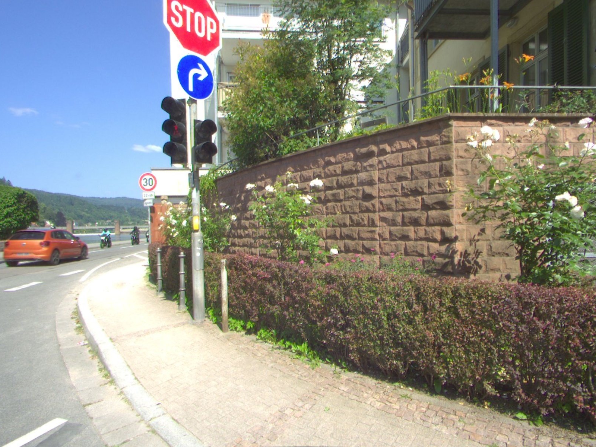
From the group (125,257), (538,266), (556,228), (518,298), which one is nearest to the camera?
(556,228)

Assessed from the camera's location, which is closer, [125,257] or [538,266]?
[538,266]

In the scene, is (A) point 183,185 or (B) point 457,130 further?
(A) point 183,185

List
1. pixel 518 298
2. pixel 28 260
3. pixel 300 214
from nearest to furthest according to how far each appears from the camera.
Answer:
pixel 518 298 < pixel 300 214 < pixel 28 260

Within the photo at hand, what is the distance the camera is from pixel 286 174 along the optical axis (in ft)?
21.0

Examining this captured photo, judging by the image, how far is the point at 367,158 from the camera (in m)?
5.00

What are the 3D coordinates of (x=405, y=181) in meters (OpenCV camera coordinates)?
(1.34, -0.50, 4.58)

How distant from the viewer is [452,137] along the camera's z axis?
4.12 m

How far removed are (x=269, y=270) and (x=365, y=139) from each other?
2.20 metres

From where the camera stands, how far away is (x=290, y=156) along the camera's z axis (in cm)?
623

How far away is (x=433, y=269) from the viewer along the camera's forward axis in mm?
3562

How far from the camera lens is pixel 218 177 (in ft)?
32.8

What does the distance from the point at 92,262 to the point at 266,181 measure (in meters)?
12.6

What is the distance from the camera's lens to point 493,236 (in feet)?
13.5

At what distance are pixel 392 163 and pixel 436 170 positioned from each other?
582 millimetres

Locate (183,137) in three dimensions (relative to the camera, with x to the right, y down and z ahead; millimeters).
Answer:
(-1525, -1104, 4944)

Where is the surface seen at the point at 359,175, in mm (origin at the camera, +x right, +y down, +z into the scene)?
(855, -643, 5100)

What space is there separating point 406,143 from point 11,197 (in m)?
28.7

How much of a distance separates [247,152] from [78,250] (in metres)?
12.9

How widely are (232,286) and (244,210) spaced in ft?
10.3

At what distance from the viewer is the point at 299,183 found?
614 cm

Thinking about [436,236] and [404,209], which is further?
[404,209]

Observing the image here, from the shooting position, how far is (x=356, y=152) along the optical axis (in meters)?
5.08
